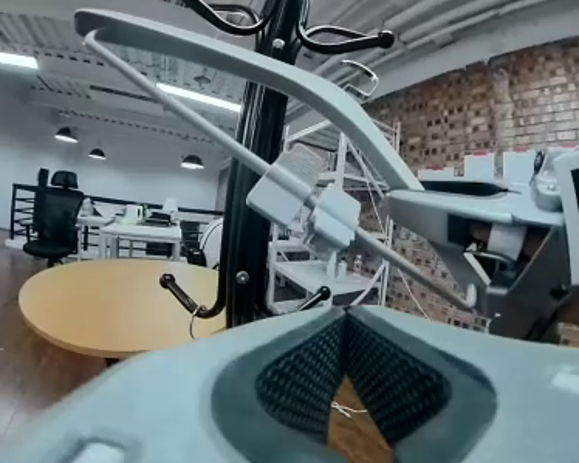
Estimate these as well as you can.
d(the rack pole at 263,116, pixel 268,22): 11.9 centimetres
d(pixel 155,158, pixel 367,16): 427.6 centimetres
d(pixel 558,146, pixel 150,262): 243.2 centimetres
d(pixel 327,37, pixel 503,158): 205.5 centimetres
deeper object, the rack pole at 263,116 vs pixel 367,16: Pixel 367,16
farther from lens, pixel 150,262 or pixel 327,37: Pixel 327,37
